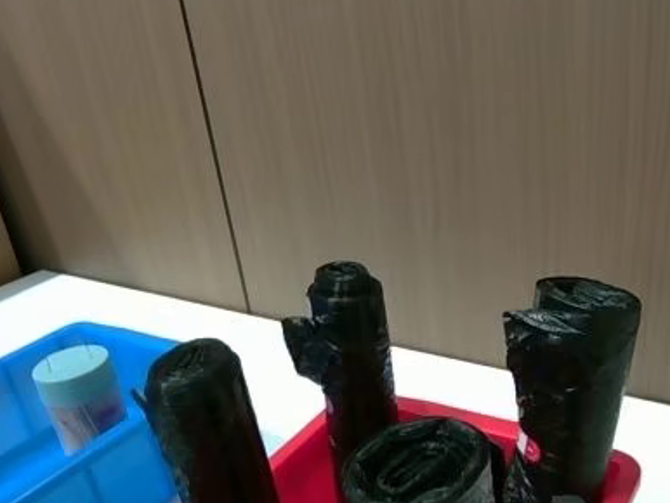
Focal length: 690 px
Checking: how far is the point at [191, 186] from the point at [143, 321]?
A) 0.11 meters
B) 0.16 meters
B) 0.16 meters
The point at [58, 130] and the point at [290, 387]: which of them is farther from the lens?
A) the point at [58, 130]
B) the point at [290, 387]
A) the point at [58, 130]
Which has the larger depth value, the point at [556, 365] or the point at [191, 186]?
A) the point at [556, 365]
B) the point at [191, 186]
B) the point at [191, 186]
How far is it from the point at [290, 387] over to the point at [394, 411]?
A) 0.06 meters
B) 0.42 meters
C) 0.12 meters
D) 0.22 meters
D) 0.22 meters
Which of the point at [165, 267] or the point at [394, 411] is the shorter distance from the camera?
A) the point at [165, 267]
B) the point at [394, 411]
B) the point at [394, 411]
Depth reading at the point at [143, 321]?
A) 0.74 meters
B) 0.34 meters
A) 0.74 meters
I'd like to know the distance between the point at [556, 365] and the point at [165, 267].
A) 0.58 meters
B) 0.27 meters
A) 0.58 meters
